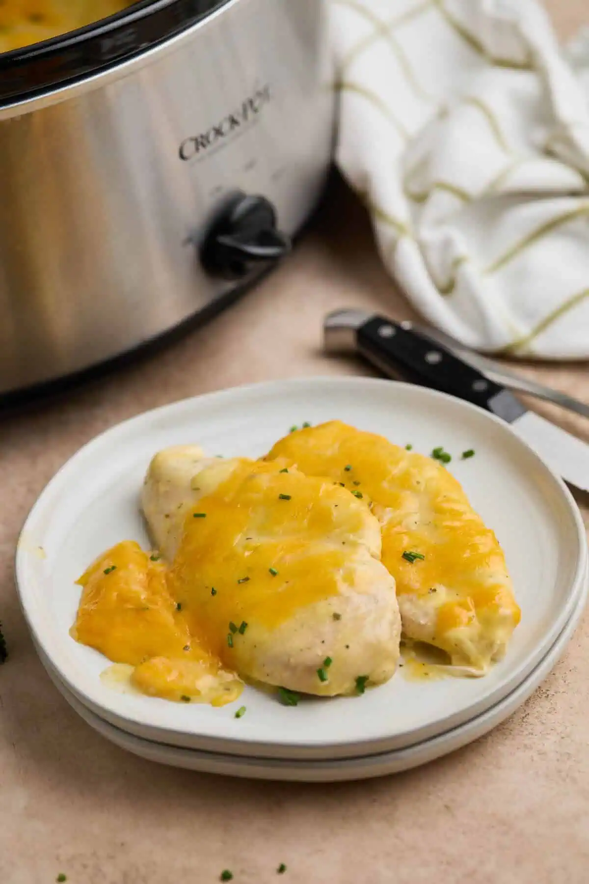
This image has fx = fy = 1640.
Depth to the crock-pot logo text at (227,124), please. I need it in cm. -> 73.9 cm
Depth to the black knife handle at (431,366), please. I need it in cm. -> 76.9 cm
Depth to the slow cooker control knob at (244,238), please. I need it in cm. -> 76.4 cm
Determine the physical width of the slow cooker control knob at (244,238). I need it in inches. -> 1.7 in
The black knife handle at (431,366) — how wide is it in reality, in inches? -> 0.8 in
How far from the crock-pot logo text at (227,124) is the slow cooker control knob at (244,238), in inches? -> 2.1 in
